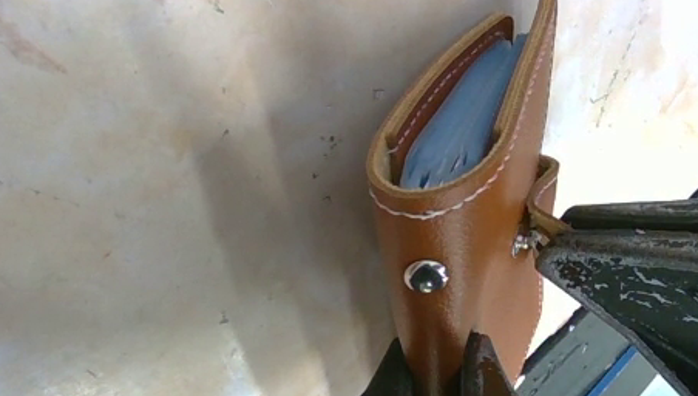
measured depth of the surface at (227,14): 10.7 cm
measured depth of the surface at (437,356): 11.7 cm
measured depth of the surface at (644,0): 18.7 cm
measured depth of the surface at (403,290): 10.8 cm
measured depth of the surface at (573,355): 25.9 cm
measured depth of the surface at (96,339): 11.4 cm
